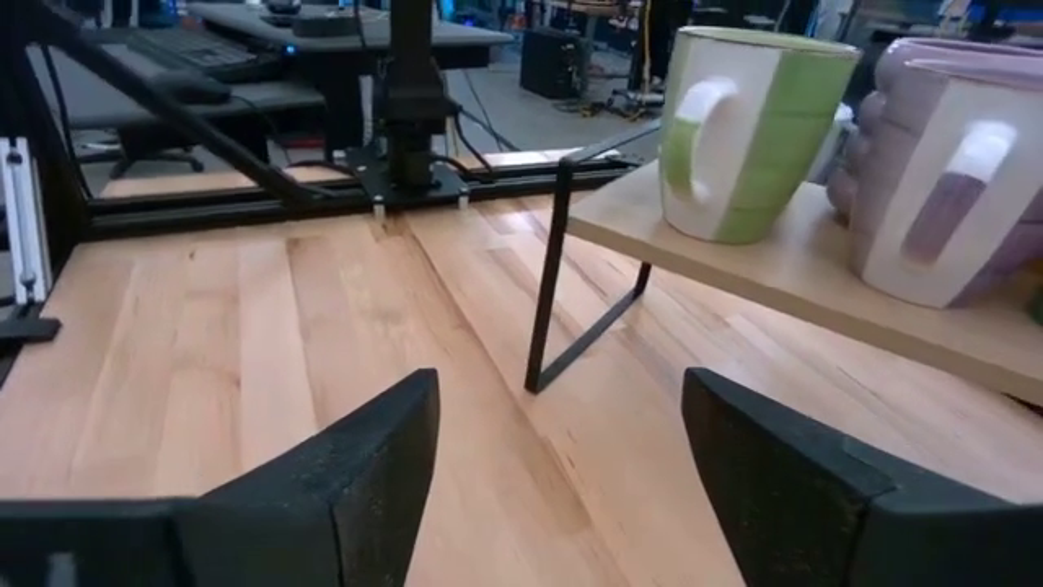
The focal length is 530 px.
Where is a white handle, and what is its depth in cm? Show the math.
Position in the image: (708, 95)
Opposite edges: (680, 196), (710, 79)
Apparent size = sqrt((710 - 680)**2 + (196 - 79)**2) = 121 px
Actual size ~ 5.6 cm
Depth = focal length * actual size / apparent size = 530 * 5.6 / 121 = 24.5 cm
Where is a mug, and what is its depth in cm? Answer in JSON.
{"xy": [758, 82], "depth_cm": 24.5}
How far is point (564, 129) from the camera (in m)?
3.918
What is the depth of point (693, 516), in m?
0.318
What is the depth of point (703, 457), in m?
0.097
